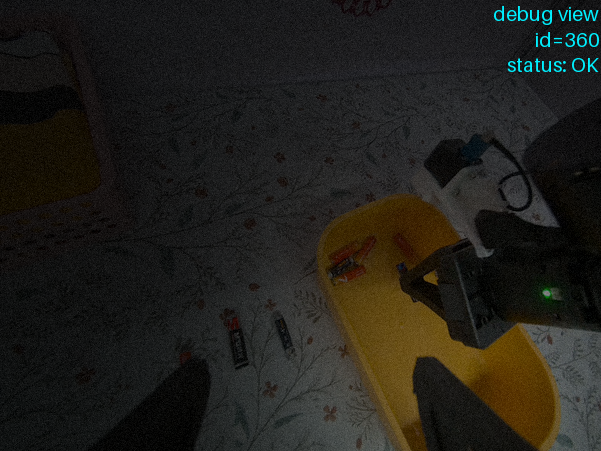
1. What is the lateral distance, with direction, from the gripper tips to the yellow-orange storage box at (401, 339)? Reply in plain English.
Maybe 0.093 m to the right.
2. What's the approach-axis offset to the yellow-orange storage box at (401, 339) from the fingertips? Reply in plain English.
Still 0.140 m.
